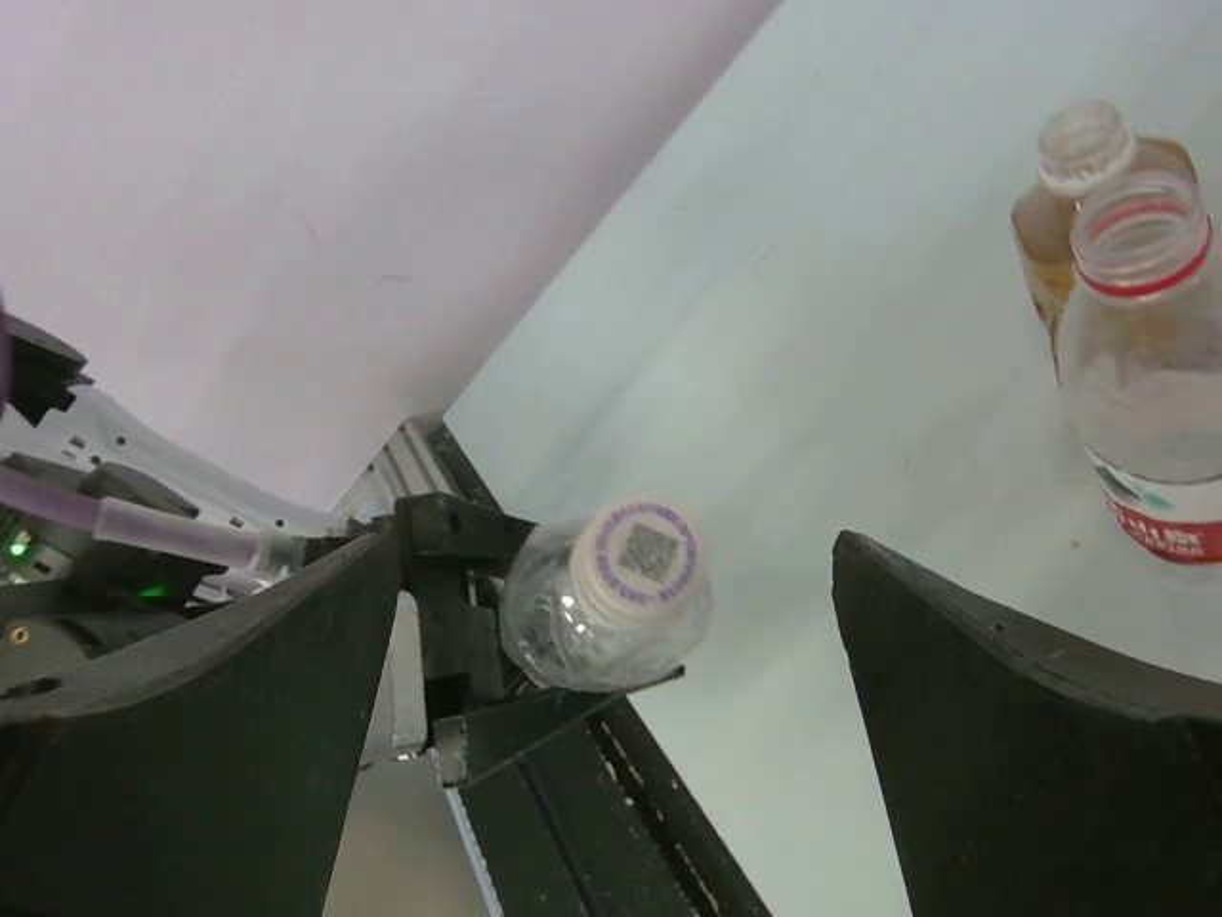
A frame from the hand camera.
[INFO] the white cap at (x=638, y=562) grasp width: 1.4 in
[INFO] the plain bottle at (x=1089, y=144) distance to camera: 10.5 in
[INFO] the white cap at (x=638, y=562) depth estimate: 7.4 in
